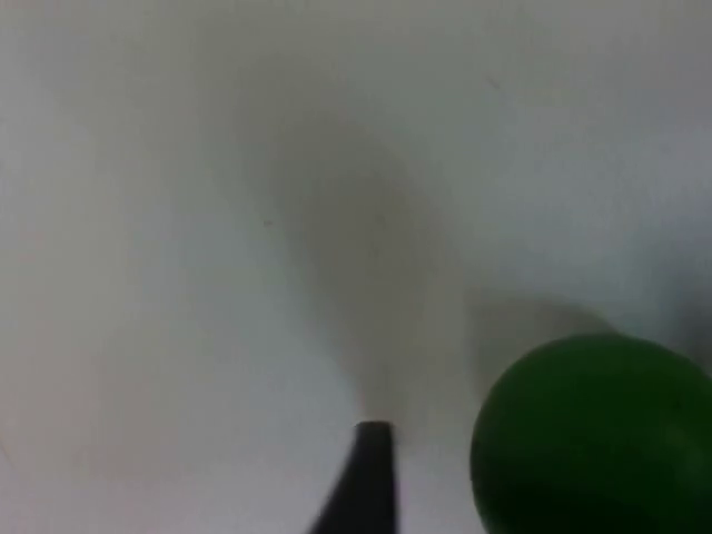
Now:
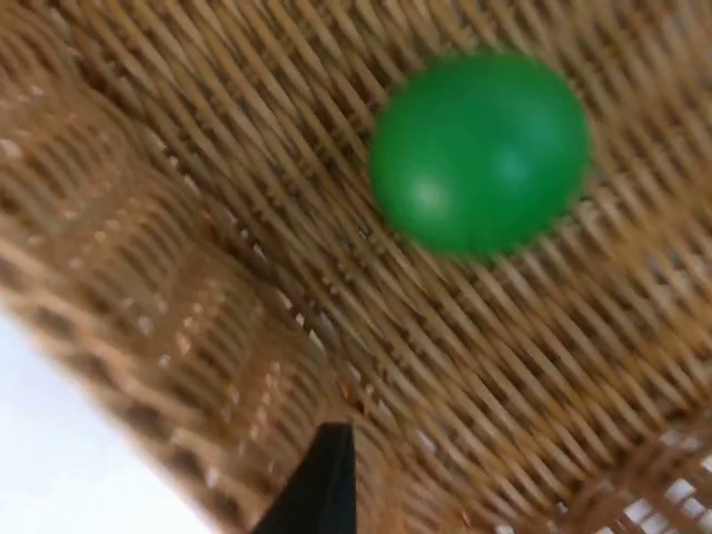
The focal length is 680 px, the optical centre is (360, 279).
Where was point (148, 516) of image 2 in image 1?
out of view
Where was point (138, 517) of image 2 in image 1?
out of view
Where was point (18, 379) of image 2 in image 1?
out of view
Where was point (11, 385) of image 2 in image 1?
out of view
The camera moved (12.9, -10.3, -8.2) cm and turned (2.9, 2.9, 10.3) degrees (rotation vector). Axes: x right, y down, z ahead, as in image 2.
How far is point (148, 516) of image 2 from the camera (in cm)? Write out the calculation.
Same point in image 1: out of view, so can't triangulate
Depth ≈ 20.7 cm
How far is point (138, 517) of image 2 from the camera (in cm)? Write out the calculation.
Same point in image 1: out of view, so can't triangulate
Depth ≈ 20.8 cm
